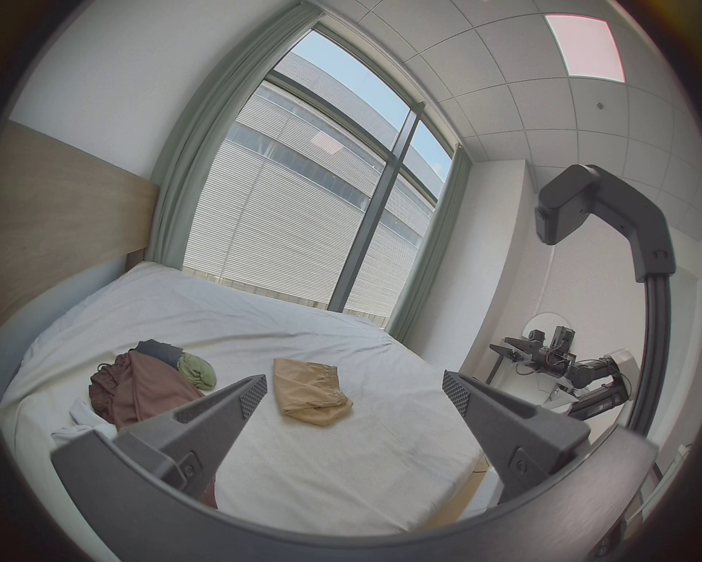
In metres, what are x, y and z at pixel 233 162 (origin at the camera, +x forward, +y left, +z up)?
(1.082, 0.849, 0.855)

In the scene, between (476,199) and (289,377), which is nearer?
(289,377)

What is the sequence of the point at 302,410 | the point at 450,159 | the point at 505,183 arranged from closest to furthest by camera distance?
the point at 302,410
the point at 505,183
the point at 450,159

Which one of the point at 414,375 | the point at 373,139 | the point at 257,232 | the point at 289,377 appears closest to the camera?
the point at 289,377

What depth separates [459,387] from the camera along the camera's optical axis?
73 mm

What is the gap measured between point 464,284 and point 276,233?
2041mm

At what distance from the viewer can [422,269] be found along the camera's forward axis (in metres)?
2.118

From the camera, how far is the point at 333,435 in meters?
0.442

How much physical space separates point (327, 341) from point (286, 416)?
60.1 centimetres

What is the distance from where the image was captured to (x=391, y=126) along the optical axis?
1666mm

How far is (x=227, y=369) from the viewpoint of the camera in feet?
1.650

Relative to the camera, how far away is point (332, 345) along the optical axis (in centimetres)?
101.2

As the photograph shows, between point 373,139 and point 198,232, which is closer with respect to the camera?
point 198,232

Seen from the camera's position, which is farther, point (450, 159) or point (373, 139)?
point (450, 159)

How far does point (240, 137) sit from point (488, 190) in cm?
278.1

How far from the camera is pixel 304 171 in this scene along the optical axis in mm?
1387

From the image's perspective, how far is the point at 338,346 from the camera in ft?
3.436

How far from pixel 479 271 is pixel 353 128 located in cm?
198.2

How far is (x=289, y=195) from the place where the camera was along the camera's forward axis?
1.383 m

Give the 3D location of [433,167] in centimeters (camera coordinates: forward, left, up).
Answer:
(212.3, -106.8, 148.6)

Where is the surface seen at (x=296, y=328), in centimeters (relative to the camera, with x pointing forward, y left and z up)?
(104.1, 31.1, -26.7)

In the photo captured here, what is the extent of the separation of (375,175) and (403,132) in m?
0.662

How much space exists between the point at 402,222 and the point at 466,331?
1.407 meters
